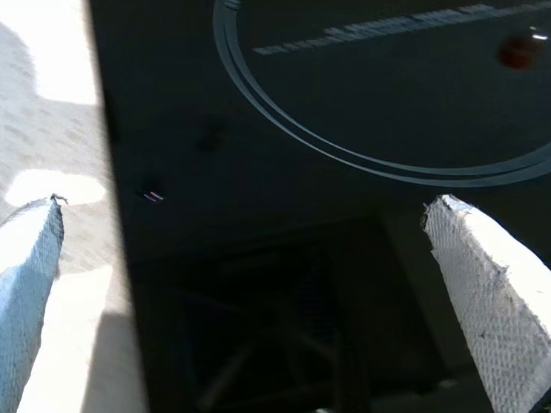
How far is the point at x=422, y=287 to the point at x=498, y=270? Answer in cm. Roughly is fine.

9 centimetres

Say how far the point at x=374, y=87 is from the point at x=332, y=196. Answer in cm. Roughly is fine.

7 centimetres

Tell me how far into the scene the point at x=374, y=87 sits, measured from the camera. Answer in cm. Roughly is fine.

24 centimetres

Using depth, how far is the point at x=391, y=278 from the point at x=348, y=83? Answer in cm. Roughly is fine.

10 centimetres

